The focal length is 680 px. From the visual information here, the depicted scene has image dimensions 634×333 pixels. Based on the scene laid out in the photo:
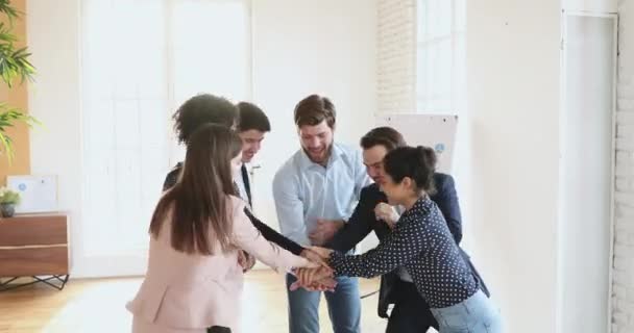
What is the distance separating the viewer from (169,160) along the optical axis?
22.9 feet

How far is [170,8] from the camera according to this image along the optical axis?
686 centimetres

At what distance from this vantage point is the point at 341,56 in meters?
7.12

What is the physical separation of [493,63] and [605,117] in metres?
0.77

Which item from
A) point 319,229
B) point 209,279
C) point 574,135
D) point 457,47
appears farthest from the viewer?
point 457,47

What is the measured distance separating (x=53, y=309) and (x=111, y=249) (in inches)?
53.1

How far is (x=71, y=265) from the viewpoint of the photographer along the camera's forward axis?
654cm

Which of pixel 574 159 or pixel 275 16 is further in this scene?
pixel 275 16

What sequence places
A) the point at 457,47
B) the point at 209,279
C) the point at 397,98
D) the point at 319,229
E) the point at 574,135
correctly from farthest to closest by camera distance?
1. the point at 397,98
2. the point at 457,47
3. the point at 574,135
4. the point at 319,229
5. the point at 209,279

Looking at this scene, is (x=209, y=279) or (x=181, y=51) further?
(x=181, y=51)

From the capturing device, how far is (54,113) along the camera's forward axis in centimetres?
659

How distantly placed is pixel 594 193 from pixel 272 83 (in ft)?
13.5

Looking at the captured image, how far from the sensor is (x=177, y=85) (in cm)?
693

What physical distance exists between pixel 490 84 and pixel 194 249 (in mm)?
2657

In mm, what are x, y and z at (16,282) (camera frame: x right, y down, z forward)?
(-2870, 1109, 6504)

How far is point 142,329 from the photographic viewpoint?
6.51 feet

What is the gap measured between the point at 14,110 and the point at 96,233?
1.75 metres

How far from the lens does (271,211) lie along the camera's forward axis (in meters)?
7.06

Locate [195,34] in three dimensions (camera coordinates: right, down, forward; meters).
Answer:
(-1.24, -1.34, 6.94)

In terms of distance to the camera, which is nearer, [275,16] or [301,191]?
[301,191]

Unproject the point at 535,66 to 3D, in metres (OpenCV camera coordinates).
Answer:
(1.15, -0.53, 3.59)

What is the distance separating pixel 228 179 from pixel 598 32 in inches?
92.6

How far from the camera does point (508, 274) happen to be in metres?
3.92
